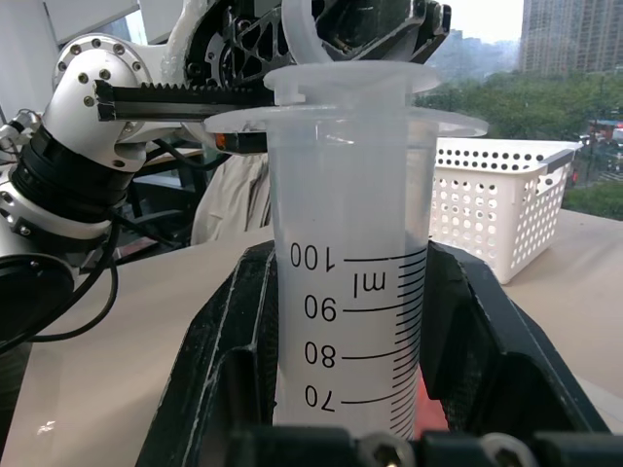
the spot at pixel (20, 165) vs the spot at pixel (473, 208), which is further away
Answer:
The spot at pixel (473, 208).
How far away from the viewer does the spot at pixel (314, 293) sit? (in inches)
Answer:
3.0 in.
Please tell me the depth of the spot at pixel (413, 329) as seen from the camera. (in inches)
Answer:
3.2 in.
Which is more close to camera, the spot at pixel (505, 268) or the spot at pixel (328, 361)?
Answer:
The spot at pixel (328, 361).
